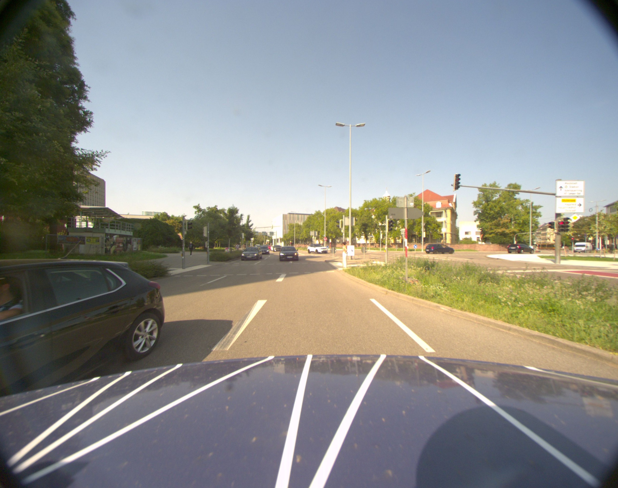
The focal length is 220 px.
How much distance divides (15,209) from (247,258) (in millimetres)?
16163

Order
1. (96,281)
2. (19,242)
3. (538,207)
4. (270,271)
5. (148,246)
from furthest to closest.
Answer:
(538,207) → (148,246) → (19,242) → (270,271) → (96,281)

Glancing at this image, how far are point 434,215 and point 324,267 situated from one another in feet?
244

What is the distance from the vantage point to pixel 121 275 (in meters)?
3.14

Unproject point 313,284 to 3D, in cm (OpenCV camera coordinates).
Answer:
(13, 157, 891)

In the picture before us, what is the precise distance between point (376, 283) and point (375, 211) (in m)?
72.0

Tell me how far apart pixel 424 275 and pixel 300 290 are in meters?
5.06

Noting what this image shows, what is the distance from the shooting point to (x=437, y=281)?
7614 mm

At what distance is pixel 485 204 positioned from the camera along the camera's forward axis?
7000 cm

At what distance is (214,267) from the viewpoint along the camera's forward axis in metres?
16.6

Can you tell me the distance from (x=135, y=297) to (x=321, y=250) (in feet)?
109

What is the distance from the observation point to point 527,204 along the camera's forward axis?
209ft

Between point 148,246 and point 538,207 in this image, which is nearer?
point 148,246

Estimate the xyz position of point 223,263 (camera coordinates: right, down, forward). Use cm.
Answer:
(-803, 157, 2000)

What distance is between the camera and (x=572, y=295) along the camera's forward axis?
506 centimetres

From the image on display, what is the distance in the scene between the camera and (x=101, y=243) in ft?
62.9

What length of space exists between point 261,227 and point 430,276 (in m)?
40.7

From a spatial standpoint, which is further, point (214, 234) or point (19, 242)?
point (214, 234)

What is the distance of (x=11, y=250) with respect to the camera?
772 inches

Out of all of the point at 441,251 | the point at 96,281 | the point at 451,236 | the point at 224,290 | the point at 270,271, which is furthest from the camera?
the point at 451,236

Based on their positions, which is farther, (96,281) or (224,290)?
(224,290)

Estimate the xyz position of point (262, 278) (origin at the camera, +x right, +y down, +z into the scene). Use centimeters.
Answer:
(-238, 162, 1084)

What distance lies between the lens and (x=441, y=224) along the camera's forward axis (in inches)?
2801
